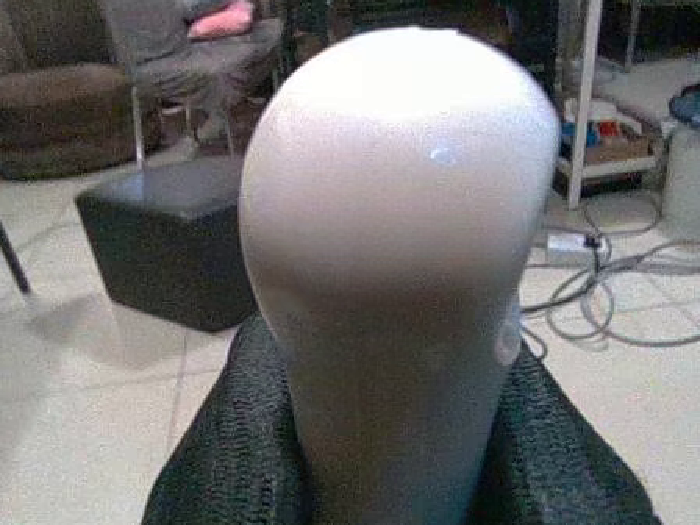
Q: I'm wondering how far the surface at (235, 380) is from the surface at (439, 503). I need it in cm. Just the number.
A: 2.5
Q: Kindly provide the distance between the surface at (553, 436) and the surface at (530, 436). I need it in cm. Just the number.
A: 0.2
Q: Check whether the distance from the camera to the surface at (439, 503) exceeds 8 centimetres. True or false?
A: false
Q: Let me check the distance from the surface at (460, 500) to the surface at (375, 485). I need it in cm. Just the number.
A: 0.9
Q: Work out how far the surface at (553, 436) is from the camera's viewpoint. I need it in cm. Just the number.
A: 6.4
Q: What's the camera's distance to the surface at (255, 419)? I need it in cm. Just the number.
A: 6.2
Q: The surface at (375, 485) — depth? I need it in cm. Just the number.
A: 5.9
Q: How far is the surface at (530, 436) from me, looking through this camera? I need it in cm. Just the number.
A: 6.4
